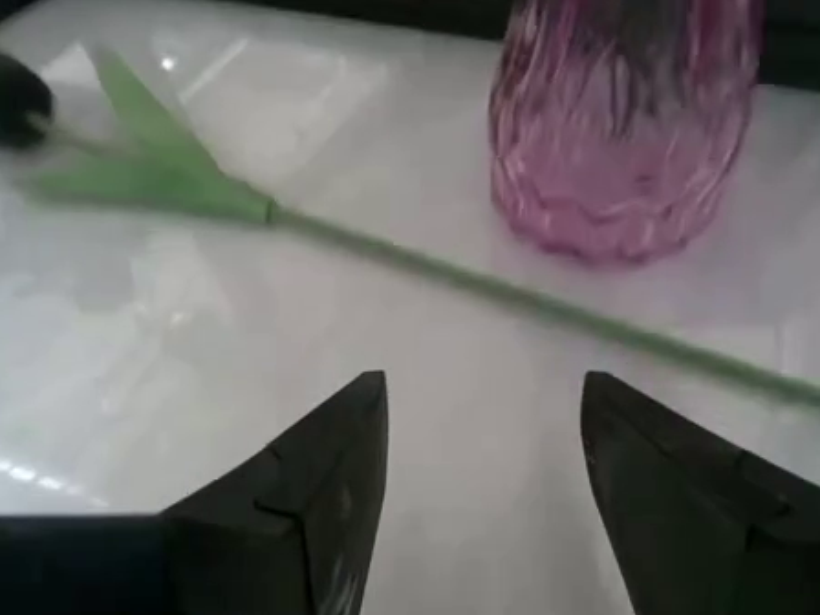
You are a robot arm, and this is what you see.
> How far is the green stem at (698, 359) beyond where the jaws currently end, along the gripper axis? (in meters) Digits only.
0.037
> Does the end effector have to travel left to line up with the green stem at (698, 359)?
no
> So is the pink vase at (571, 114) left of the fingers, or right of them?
right
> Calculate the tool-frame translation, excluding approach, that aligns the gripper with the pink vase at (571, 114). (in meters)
right by 0.027, up by 0.046
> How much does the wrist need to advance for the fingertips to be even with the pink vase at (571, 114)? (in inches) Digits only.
2.8
